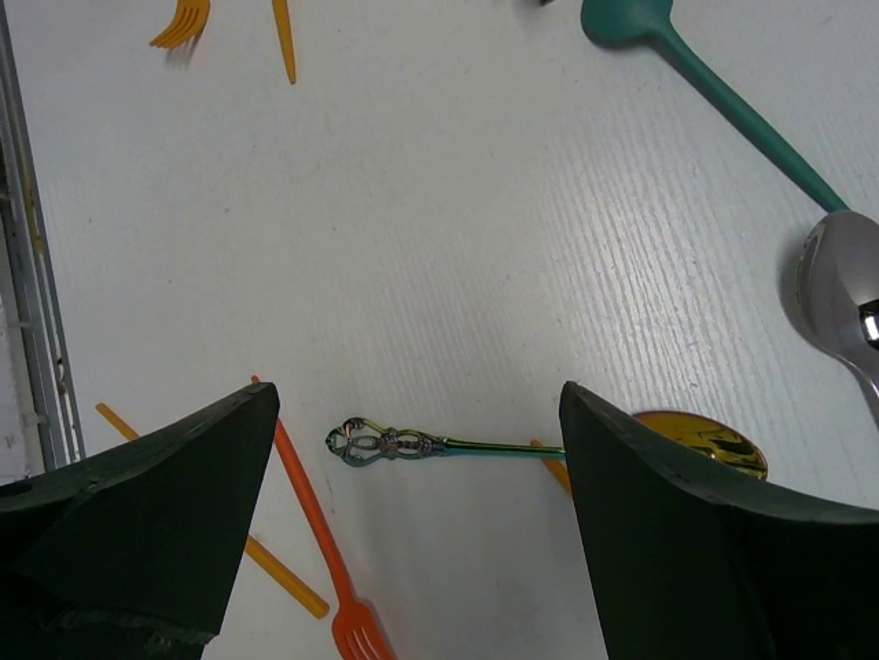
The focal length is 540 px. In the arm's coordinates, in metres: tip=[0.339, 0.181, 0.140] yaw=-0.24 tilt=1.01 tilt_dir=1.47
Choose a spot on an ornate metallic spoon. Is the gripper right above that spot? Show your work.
Ornate metallic spoon: at (412, 444)
Where the gripper would land: (484, 397)
Offset right in the picture ≈ -0.037 m
Offset up in the picture ≈ -0.025 m
Picture right, in the arm's axes = (cos(yaw), sin(yaw)) = (cos(-0.24), sin(-0.24)) = (0.971, -0.238)
Picture up, in the arm's axes = (-sin(yaw), cos(yaw)) = (0.238, 0.971)
Move = offset right × picture right + offset up × picture up = -0.037 × (0.971, -0.238) + (-0.025) × (0.238, 0.971) = (-0.042, -0.015) m
Goal = tip + move = (0.339, 0.181) + (-0.042, -0.015) = (0.297, 0.166) m
Distance to move = √((-0.042)² + (-0.015)²) = 0.045 m
Lined up (within 0.02 m)? 0.045 ≥ 0.02, so no
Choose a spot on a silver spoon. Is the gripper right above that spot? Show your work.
Silver spoon: at (838, 296)
Where the gripper would land: (484, 397)
Offset right in the picture ≈ 0.151 m
Offset up in the picture ≈ 0.042 m
Picture right, in the arm's axes = (cos(yaw), sin(yaw)) = (cos(-0.24), sin(-0.24)) = (0.971, -0.238)
Picture up, in the arm's axes = (-sin(yaw), cos(yaw)) = (0.238, 0.971)
Move = offset right × picture right + offset up × picture up = 0.151 × (0.971, -0.238) + 0.042 × (0.238, 0.971) = (0.157, 0.005) m
Goal = tip + move = (0.339, 0.181) + (0.157, 0.005) = (0.496, 0.186) m
Distance to move = √(0.157² + 0.005²) = 0.157 m
Lined up (within 0.02 m)? 0.157 ≥ 0.02, so no
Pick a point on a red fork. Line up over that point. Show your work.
Red fork: at (324, 550)
Where the gripper would land: (484, 397)
Offset right in the picture ≈ -0.086 m
Offset up in the picture ≈ -0.081 m
Picture right, in the arm's axes = (cos(yaw), sin(yaw)) = (cos(-0.24), sin(-0.24)) = (0.971, -0.238)
Picture up, in the arm's axes = (-sin(yaw), cos(yaw)) = (0.238, 0.971)
Move = offset right × picture right + offset up × picture up = -0.086 × (0.971, -0.238) + (-0.081) × (0.238, 0.971) = (-0.103, -0.058) m
Goal = tip + move = (0.339, 0.181) + (-0.103, -0.058) = (0.236, 0.123) m
Distance to move = √((-0.103)² + (-0.058)²) = 0.118 m
Lined up already (within 0.02 m)? 0.118 ≥ 0.02, so no
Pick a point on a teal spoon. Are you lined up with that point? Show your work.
Teal spoon: at (701, 76)
Where the gripper would land: (484, 397)
Offset right in the picture ≈ 0.106 m
Offset up in the picture ≈ 0.152 m
Picture right, in the arm's axes = (cos(yaw), sin(yaw)) = (cos(-0.24), sin(-0.24)) = (0.971, -0.238)
Picture up, in the arm's axes = (-sin(yaw), cos(yaw)) = (0.238, 0.971)
Move = offset right × picture right + offset up × picture up = 0.106 × (0.971, -0.238) + 0.152 × (0.238, 0.971) = (0.139, 0.122) m
Goal = tip + move = (0.339, 0.181) + (0.139, 0.122) = (0.478, 0.303) m
Distance to move = √(0.139² + 0.122²) = 0.185 m
Lined up (within 0.02 m)? 0.185 ≥ 0.02, so no
